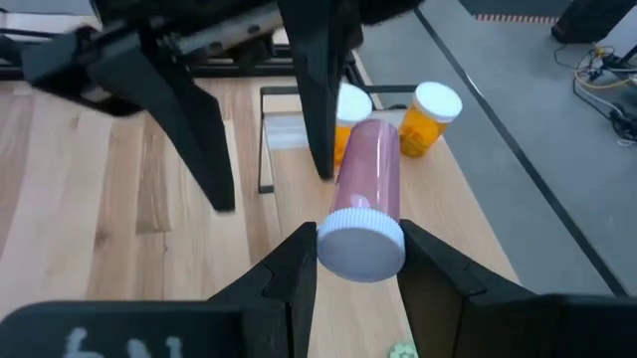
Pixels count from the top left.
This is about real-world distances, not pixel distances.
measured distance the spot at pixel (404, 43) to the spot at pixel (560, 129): 120.3 centimetres.
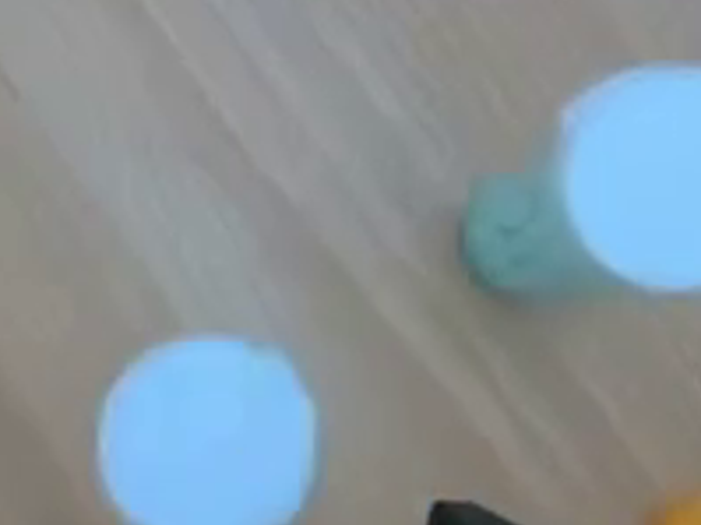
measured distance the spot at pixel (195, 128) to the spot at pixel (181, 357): 7.3 centimetres.
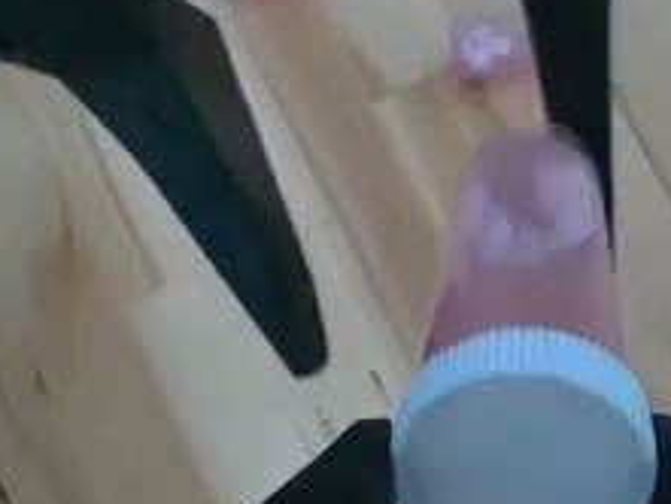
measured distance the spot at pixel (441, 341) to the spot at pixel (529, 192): 3.4 centimetres.
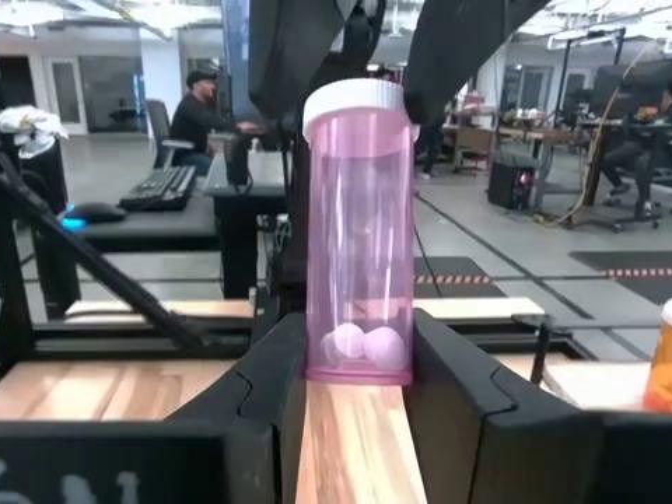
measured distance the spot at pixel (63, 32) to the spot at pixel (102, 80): 54.0 centimetres.
